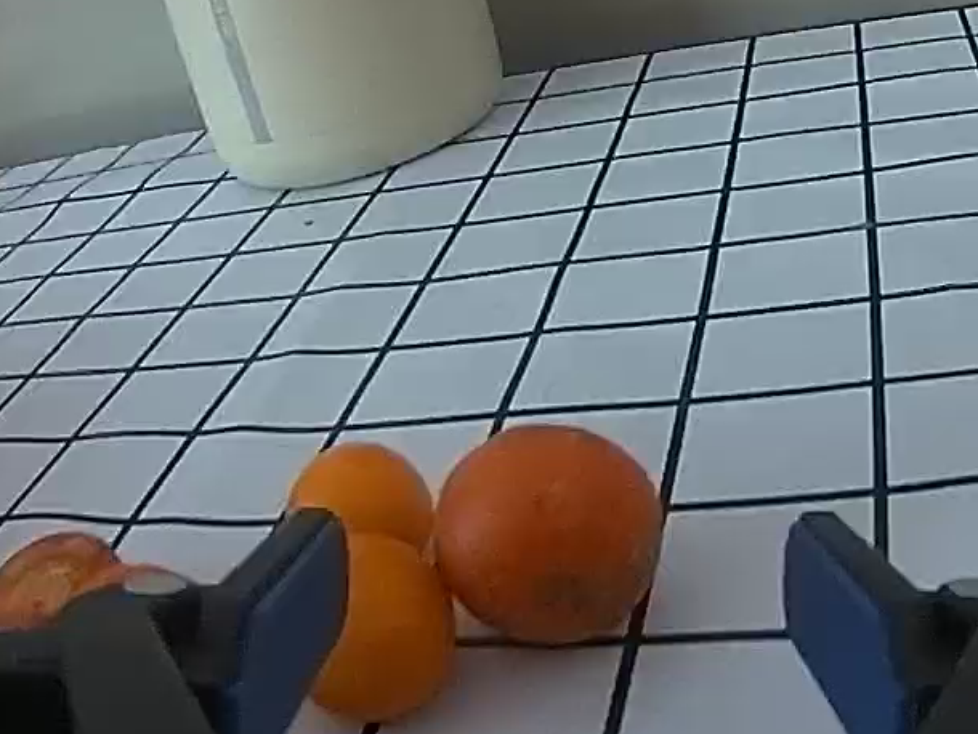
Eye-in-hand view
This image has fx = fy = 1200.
1. Rotate the picture so its left edge becomes the top. Is the whole orange at <547, 521> now above or below the bright orange at <359, 478>?
Options: below | above
below
2. If you traced a finger across the picture starting from its right side, would it hit the whole orange at <547, 521> after the bright orange at <359, 478>?
Options: no | yes
no
